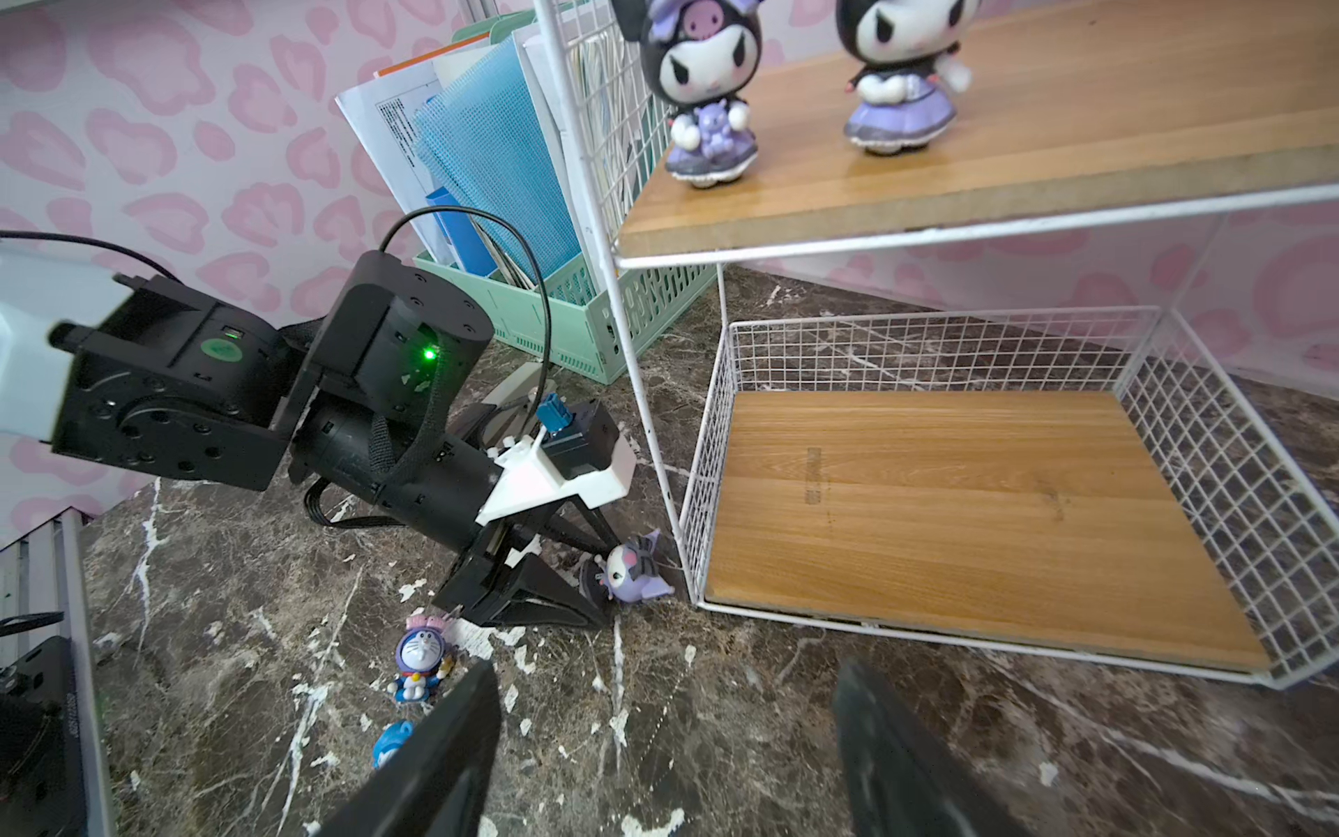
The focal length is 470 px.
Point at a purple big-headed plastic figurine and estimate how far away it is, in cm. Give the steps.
Location: (899, 36)
Opposite edges: (855, 77), (971, 77)
Size in the image = 971 - 855 = 116 px
Physical size: about 3.2 cm
Depth = focal length * physical size / size in the image = 470 * 3.2 / 116 = 13.0 cm
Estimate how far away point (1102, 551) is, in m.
0.284
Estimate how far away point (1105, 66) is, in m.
0.159
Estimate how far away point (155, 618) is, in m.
0.411
